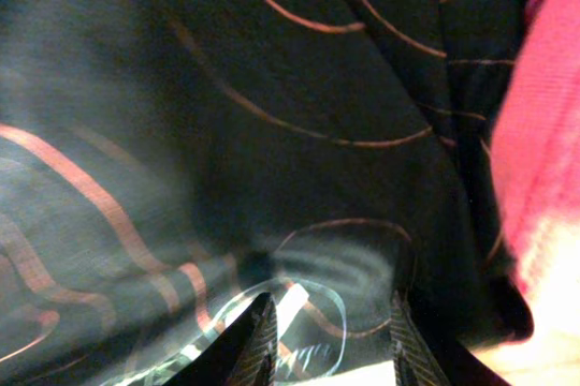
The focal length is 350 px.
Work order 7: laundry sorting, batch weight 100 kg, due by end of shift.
Q1. I want to touch the black fabric seen at (260, 128). How should I move, in my own frame? Measure in mm.
A1. left 16 millimeters, then up 52 millimeters, then forward 4 millimeters

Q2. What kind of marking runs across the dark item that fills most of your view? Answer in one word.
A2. Lines

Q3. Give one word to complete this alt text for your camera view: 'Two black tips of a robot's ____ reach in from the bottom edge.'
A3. Gripper

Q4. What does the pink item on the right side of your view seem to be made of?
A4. Soft cloth or fabric

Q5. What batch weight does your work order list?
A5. The work order lists a batch weight of 100 kg.

